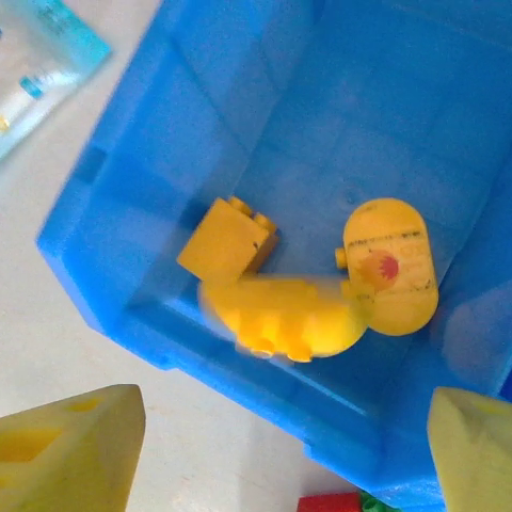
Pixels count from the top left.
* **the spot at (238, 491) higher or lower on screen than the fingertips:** lower
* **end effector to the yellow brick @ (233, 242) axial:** 11.2 centimetres
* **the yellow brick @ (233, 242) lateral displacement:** 2.6 centimetres to the left
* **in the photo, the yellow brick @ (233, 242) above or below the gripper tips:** above
